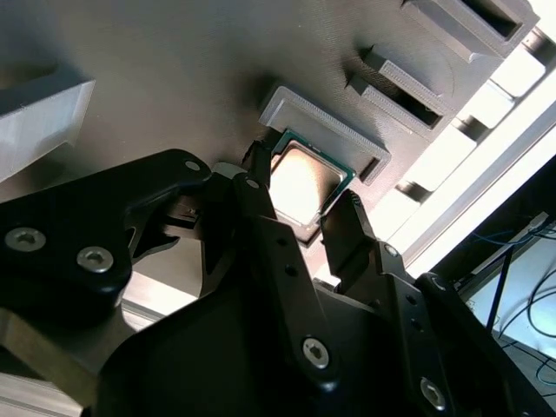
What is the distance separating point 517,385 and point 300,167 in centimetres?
10.2

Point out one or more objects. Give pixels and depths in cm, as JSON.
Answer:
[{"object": "grey U-shaped holder", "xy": [334, 130], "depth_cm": 14.4}, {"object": "cpu", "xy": [303, 182], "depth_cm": 15.3}]

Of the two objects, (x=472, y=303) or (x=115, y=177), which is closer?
(x=115, y=177)

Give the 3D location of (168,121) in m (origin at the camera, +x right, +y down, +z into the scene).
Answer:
(-0.049, -0.038, 0.153)

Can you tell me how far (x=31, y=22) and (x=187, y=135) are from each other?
2.81 inches

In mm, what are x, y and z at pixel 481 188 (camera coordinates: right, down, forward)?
(106, -10, 177)

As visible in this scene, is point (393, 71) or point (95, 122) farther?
point (95, 122)

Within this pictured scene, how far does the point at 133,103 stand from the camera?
5.88 inches

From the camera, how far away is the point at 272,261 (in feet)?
0.267

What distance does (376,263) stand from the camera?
11.2cm

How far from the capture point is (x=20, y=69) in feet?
0.465

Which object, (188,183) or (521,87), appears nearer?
(188,183)

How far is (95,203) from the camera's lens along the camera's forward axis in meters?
0.080

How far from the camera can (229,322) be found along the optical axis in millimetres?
70

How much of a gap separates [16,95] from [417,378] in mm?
142

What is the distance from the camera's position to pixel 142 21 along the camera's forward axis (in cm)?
13.3

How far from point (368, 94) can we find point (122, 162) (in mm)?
116

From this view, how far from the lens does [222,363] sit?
6.2 centimetres
